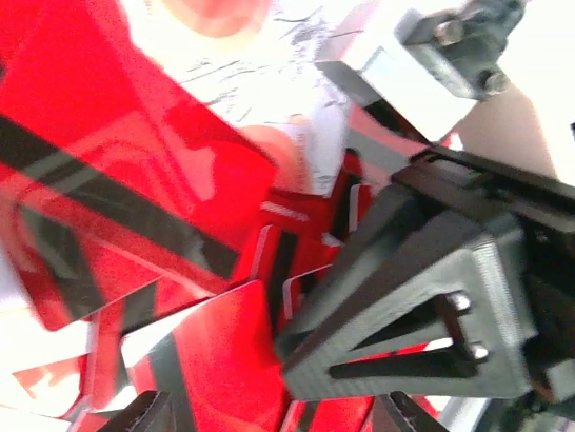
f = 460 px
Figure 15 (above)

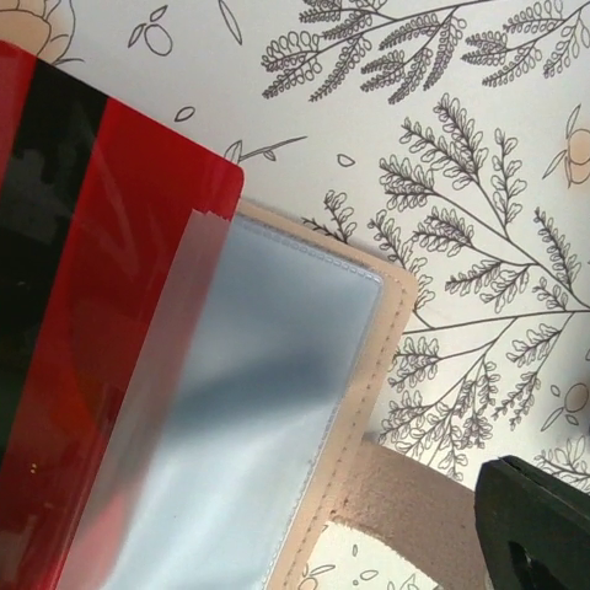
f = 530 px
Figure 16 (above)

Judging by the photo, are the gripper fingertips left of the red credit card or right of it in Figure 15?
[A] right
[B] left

A

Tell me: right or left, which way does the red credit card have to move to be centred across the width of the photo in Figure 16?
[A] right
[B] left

A

